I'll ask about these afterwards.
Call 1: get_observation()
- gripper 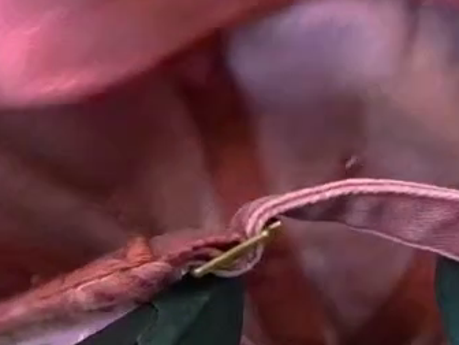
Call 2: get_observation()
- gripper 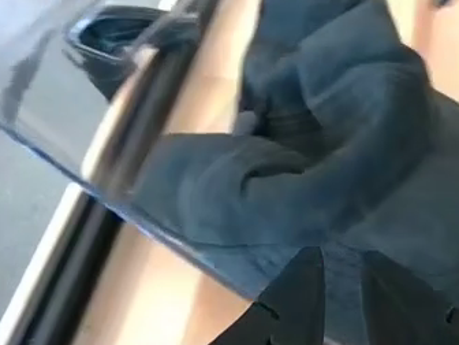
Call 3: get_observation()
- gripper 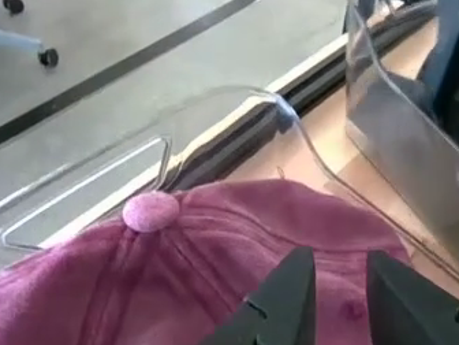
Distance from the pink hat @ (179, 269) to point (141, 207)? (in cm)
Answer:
~2.3 cm
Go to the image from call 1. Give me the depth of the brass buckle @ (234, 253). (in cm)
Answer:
~8.7 cm
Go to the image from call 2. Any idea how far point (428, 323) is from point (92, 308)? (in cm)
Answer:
~20.3 cm
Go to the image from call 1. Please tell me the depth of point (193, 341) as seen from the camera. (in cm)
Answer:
~6.9 cm
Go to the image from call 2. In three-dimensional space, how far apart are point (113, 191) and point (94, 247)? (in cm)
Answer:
~3.0 cm
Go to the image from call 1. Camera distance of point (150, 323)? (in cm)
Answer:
~6.9 cm
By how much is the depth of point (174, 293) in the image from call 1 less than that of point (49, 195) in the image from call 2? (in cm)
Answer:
127.1 cm
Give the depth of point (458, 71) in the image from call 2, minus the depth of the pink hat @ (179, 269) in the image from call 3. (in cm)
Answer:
11.0 cm
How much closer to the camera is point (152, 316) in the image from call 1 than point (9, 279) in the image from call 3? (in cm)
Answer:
6.2 cm
